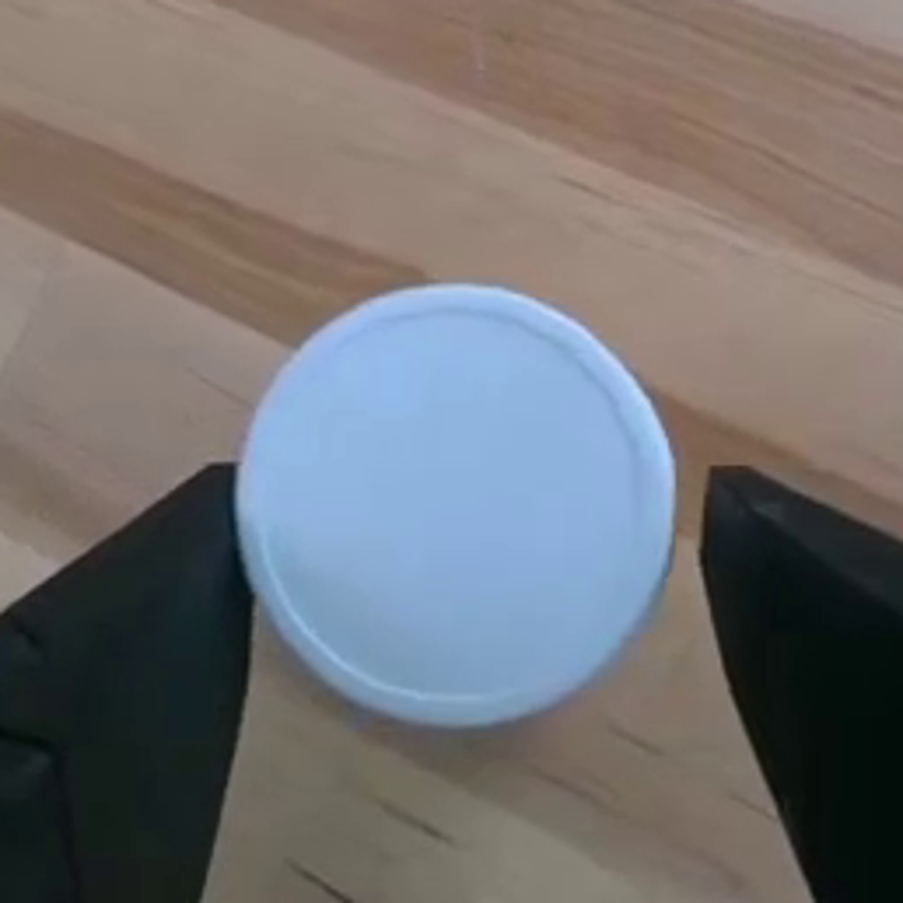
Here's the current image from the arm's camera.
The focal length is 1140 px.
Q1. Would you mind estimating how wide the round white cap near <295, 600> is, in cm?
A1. 3.6 cm

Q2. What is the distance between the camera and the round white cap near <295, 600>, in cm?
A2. 9.3 cm

